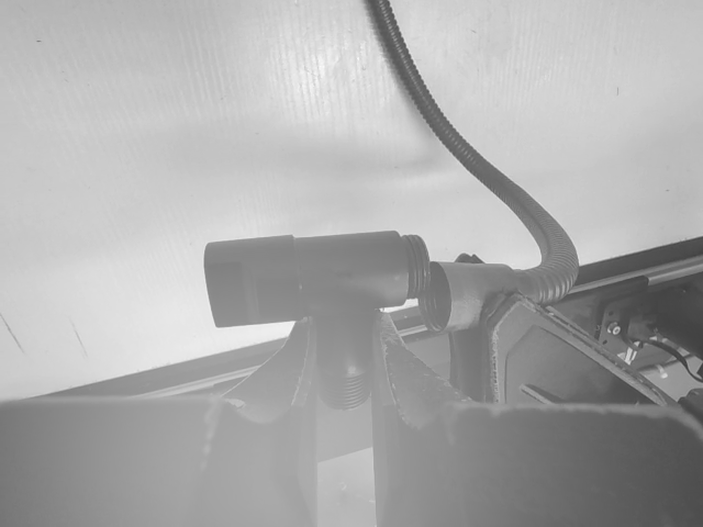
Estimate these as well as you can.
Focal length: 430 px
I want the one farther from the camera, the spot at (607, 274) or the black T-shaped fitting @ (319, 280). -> the spot at (607, 274)
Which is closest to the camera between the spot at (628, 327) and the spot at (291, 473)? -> the spot at (291, 473)
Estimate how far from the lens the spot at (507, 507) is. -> 31 mm
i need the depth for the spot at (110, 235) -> 305 mm
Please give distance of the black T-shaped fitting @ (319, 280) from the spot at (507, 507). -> 94 mm
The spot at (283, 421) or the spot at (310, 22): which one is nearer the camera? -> the spot at (283, 421)
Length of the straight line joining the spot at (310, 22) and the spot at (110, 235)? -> 201 mm
